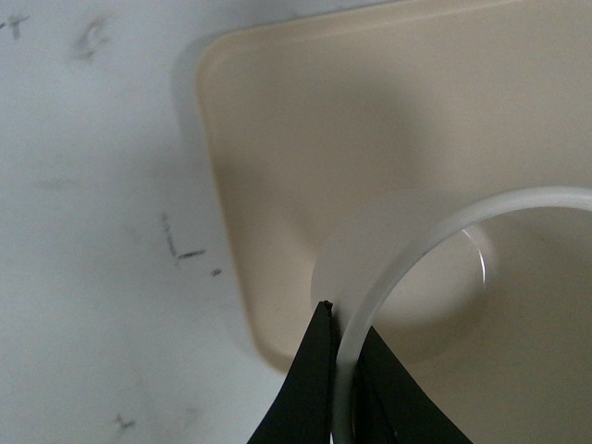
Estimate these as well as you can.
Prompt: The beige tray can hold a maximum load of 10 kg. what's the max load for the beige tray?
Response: The beige tray's max load is 10 kg.

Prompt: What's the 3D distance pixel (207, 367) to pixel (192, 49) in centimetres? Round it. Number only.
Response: 20

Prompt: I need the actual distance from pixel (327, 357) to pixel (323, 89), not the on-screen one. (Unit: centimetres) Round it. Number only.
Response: 20

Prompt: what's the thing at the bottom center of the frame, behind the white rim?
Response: It's a pair of black, pointed gripper fingers.

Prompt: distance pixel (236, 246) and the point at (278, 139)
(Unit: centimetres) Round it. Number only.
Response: 7

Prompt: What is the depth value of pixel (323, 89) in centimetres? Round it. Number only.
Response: 24

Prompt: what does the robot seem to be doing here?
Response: It seems to be holding a round, white-rimmed item over a beige tray, either placing it or picking it up.

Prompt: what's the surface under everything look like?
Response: white, scuffed tabletop with dark marks

